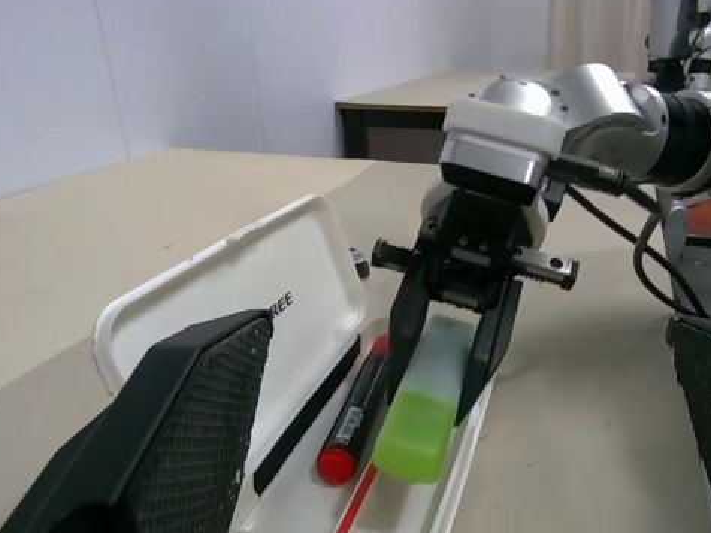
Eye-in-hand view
Point to the red marker, then give the depth in millimetres.
(354, 411), 284 mm

